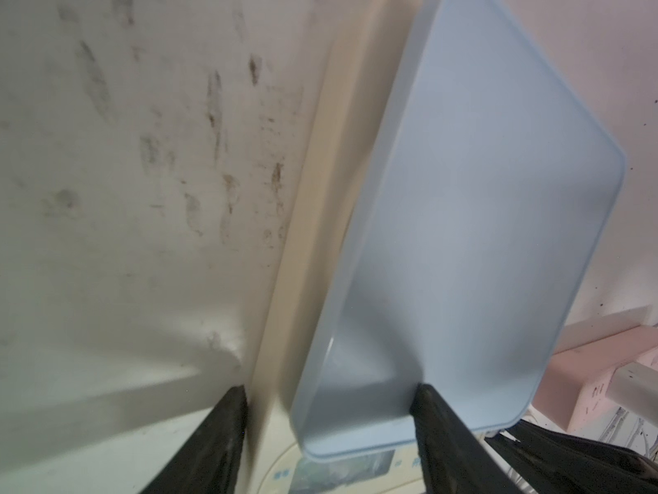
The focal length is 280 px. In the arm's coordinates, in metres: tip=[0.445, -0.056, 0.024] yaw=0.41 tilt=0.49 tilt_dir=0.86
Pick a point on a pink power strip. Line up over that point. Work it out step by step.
Pink power strip: at (571, 400)
Spot straight below the gripper: (333, 400)
Error right in the image: about 0.183 m
Error up in the image: about -0.074 m
Image right, in the arm's axes = (cos(yaw), sin(yaw)) = (cos(0.41), sin(0.41)) = (0.917, 0.399)
Image up, in the arm's axes = (-sin(yaw), cos(yaw)) = (-0.399, 0.917)
Move = error right * image right + error up * image up = 0.183 * (0.917, 0.399) + (-0.074) * (-0.399, 0.917) = (0.197, 0.005) m
Target = tip + move = (0.445, -0.056) + (0.197, 0.005) = (0.642, -0.051) m
Length of the move = sqrt(0.197^2 + 0.005^2) = 0.197 m
Lined up before moving (within 0.02 m)? 0.197 >= 0.02, so no
